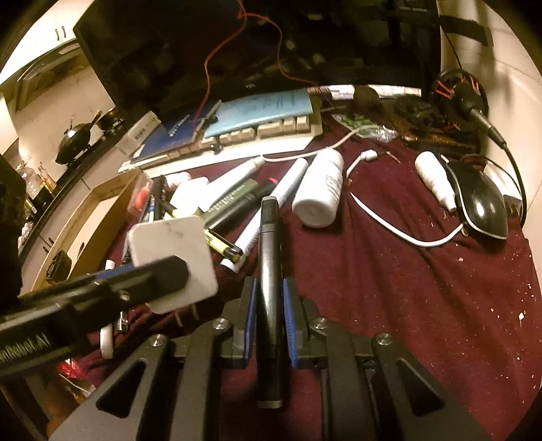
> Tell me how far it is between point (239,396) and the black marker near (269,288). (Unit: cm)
Roughly 7.3 centimeters.
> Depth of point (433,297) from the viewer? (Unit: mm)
101 millimeters or so.
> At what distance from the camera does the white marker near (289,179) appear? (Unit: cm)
19.9 centimeters from the camera.
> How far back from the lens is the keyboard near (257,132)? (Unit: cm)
Close to 29.0 centimeters.
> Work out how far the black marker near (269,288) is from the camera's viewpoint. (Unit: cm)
That's 12.0 centimeters.
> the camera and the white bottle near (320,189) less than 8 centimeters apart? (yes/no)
No.
